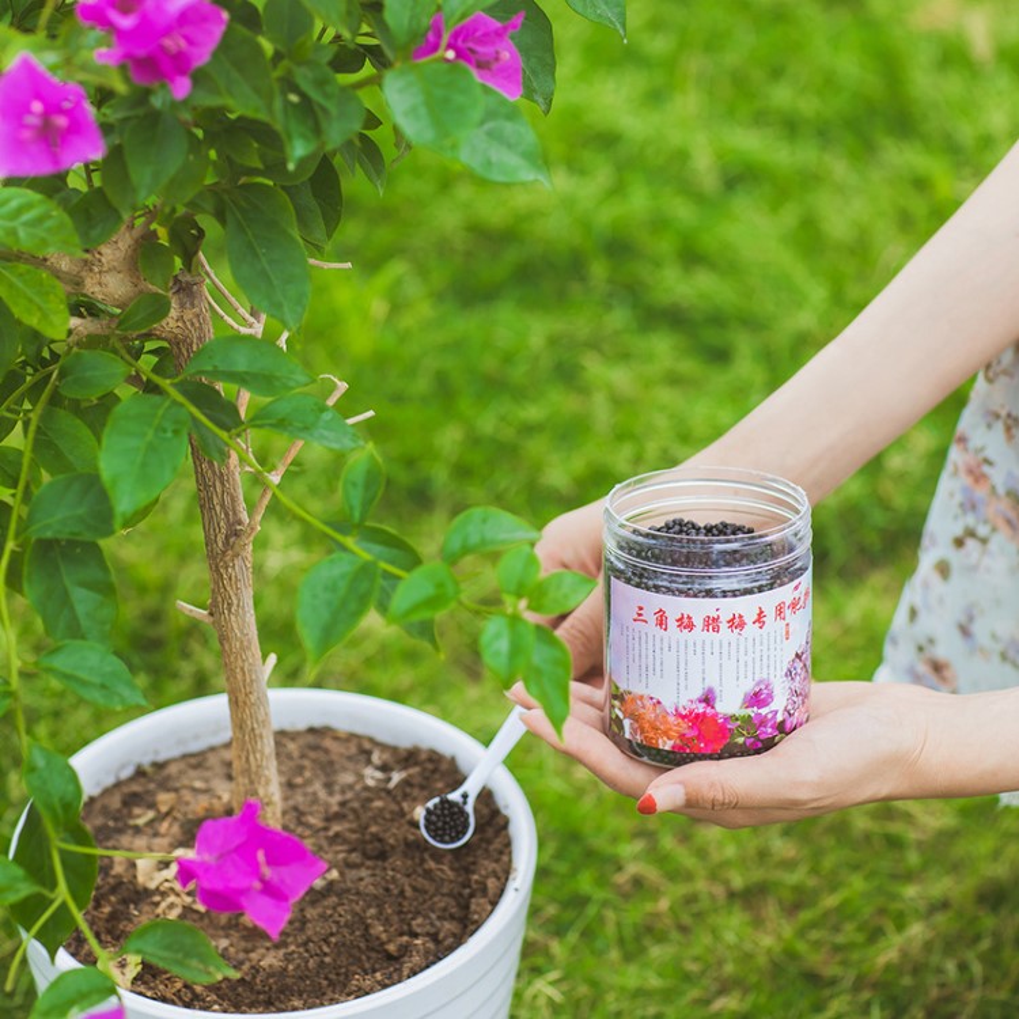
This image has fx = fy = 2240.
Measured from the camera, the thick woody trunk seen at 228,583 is 94.3 cm away.
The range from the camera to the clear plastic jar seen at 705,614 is 90.2 cm.
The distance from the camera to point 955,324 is 108.6 cm.
